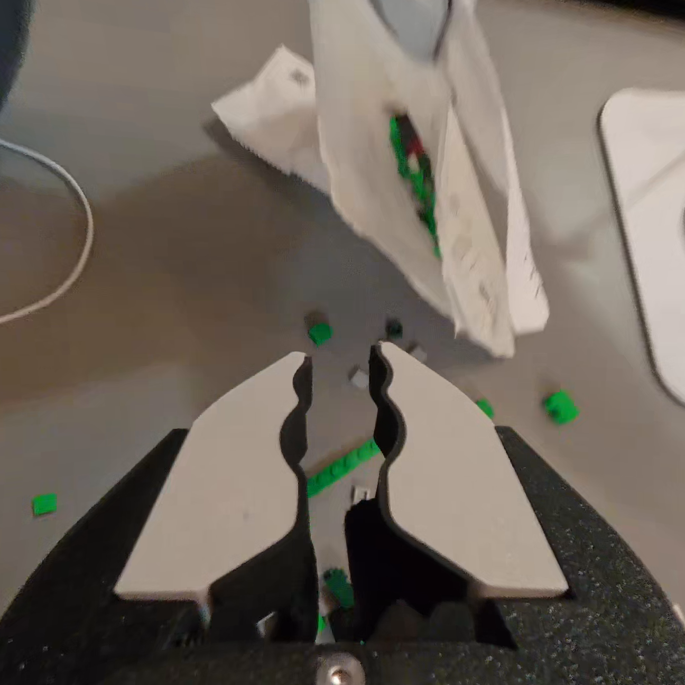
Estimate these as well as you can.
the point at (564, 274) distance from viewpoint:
267 mm.
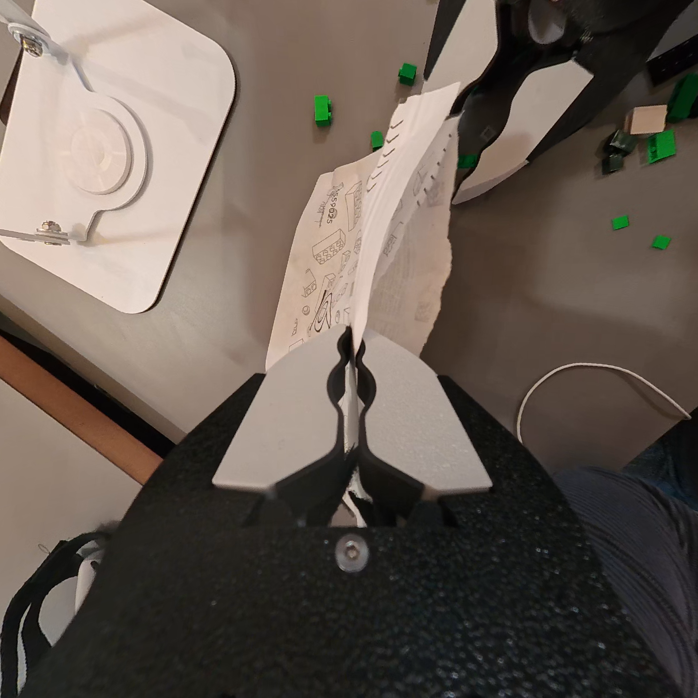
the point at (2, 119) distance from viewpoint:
247 mm.
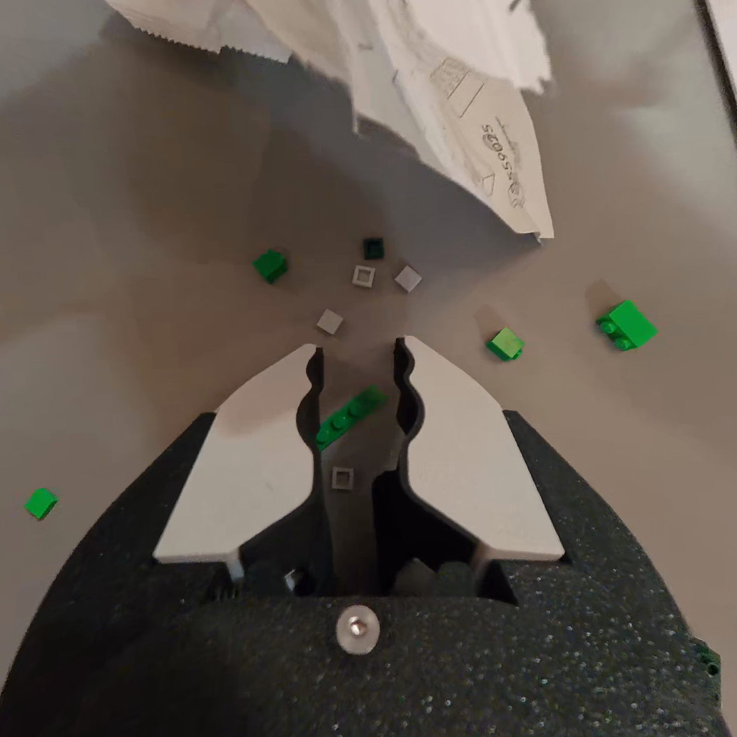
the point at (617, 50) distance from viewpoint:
163 mm.
